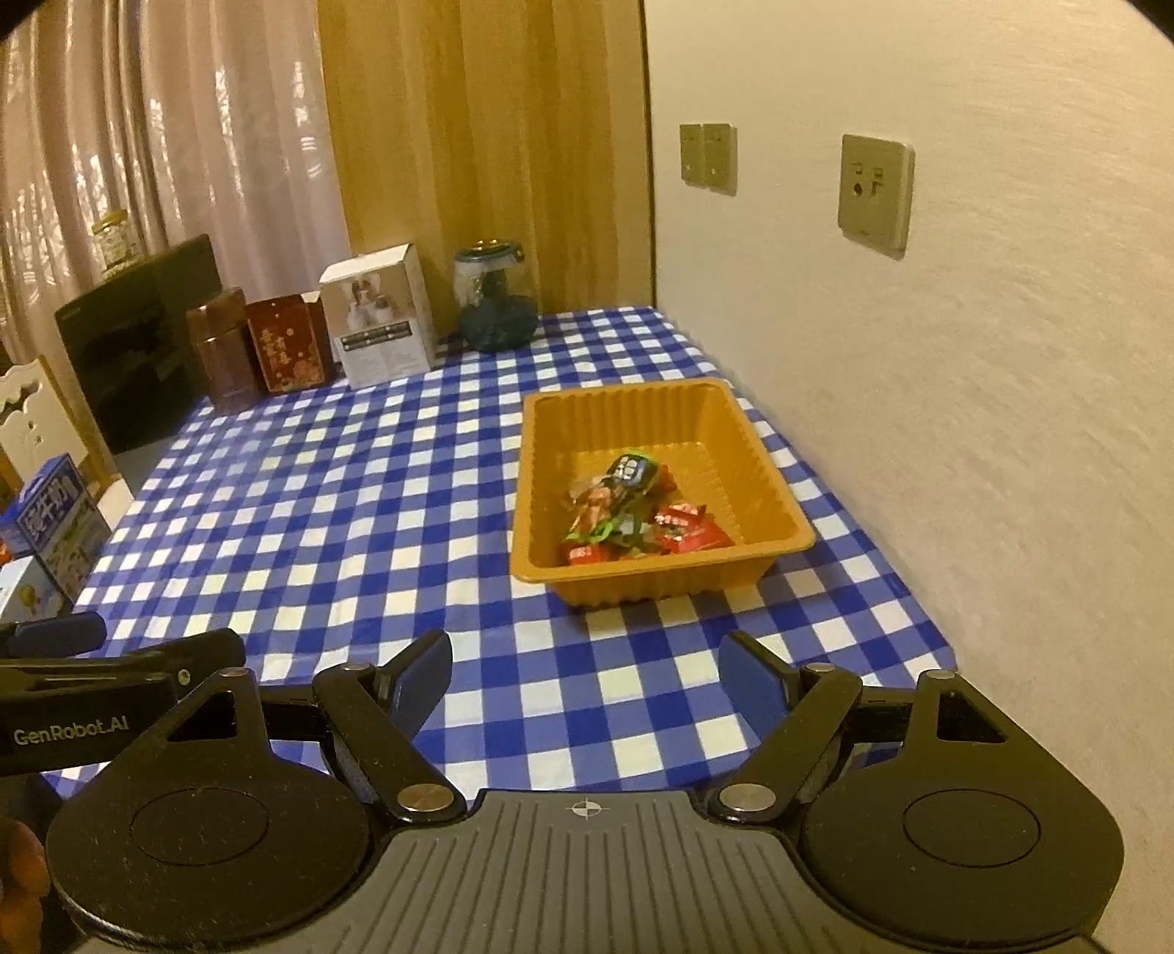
- the orange plastic tray width, estimated: 21.2 cm
